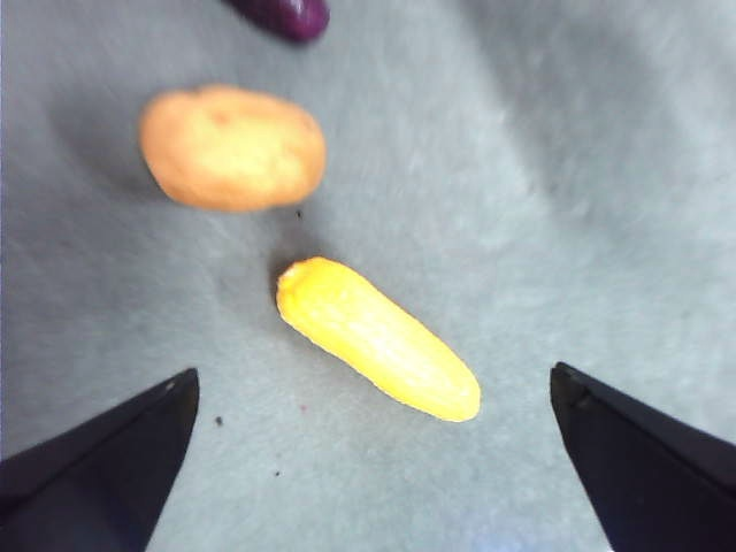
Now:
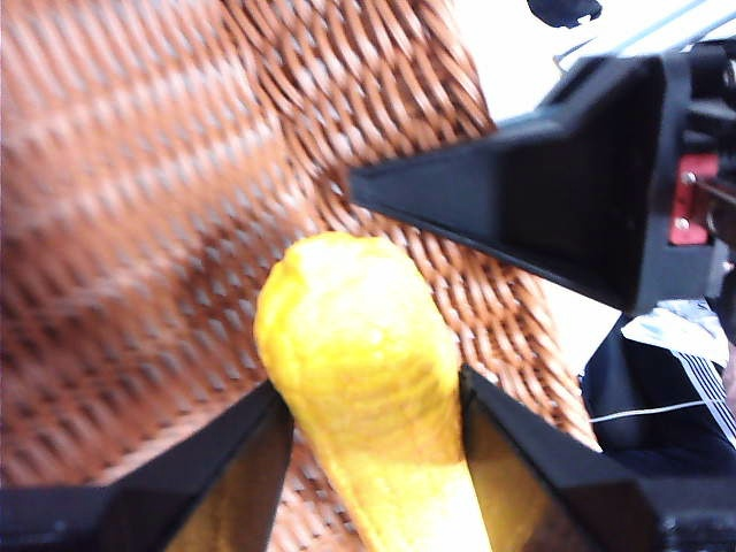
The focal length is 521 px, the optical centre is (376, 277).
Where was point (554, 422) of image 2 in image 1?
on the gripper
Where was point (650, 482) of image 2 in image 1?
on the gripper
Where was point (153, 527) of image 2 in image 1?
on the gripper
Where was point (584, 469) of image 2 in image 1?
on the gripper
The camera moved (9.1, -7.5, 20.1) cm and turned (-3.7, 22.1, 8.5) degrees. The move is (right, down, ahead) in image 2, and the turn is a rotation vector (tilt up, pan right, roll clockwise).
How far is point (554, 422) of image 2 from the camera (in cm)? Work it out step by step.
Same point in image 1: it moves with the camera, so can't triangulate
Estimated depth ≈ 11.1 cm
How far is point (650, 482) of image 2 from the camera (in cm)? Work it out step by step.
Same point in image 1: it moves with the camera, so can't triangulate
Estimated depth ≈ 7.8 cm
